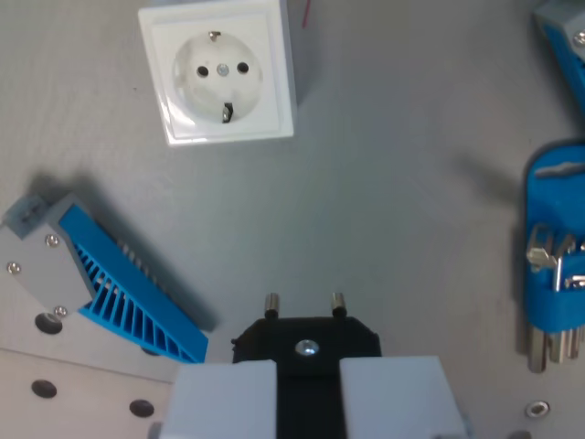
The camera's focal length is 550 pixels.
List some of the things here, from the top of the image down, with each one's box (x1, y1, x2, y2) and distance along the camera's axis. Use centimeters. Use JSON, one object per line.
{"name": "white power socket", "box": [139, 0, 296, 146], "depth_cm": 25.9}
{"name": "blue hex key set", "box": [524, 145, 585, 372], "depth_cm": 32.7}

